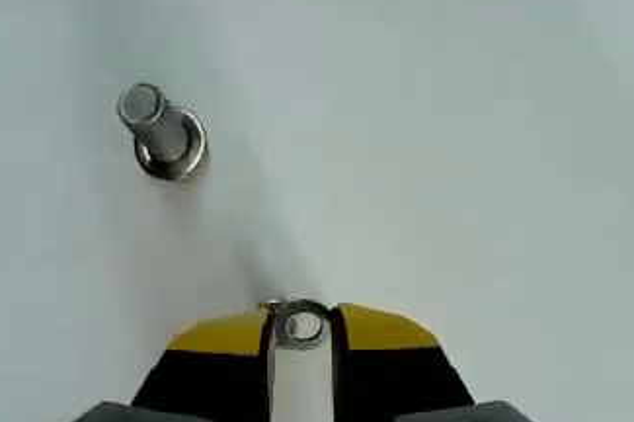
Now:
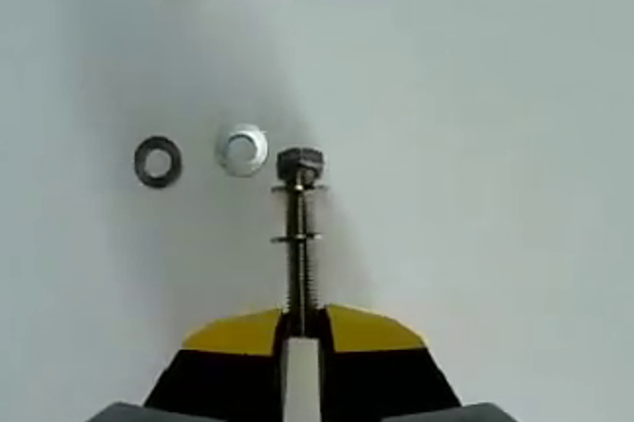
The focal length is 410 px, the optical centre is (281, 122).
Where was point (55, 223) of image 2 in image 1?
[92, 400]
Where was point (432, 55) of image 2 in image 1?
[388, 274]
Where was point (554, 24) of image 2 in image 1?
[500, 224]
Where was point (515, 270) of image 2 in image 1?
hidden
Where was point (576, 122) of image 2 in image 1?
[511, 304]
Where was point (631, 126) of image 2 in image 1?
[564, 293]
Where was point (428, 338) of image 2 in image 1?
out of view
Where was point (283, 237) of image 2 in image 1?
hidden
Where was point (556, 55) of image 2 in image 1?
[498, 252]
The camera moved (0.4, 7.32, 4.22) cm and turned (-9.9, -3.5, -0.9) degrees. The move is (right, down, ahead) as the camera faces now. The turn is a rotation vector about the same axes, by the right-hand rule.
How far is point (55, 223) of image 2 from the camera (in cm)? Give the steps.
Same point in image 1: (92, 400)
Lens distortion: too large to triangulate
Estimated depth ≈ 15.1 cm
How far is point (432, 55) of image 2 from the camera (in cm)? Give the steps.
Same point in image 1: (388, 274)
Lens distortion: too large to triangulate
Estimated depth ≈ 16.2 cm
